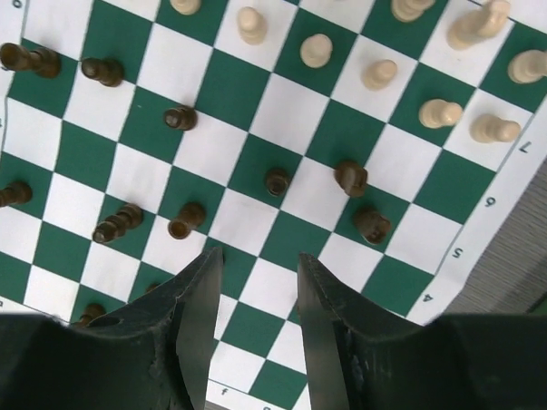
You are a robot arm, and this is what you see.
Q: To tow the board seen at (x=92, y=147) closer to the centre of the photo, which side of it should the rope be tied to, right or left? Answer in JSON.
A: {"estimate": "right"}
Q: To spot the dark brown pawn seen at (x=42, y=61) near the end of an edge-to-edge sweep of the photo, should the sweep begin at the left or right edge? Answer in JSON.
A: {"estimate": "right"}
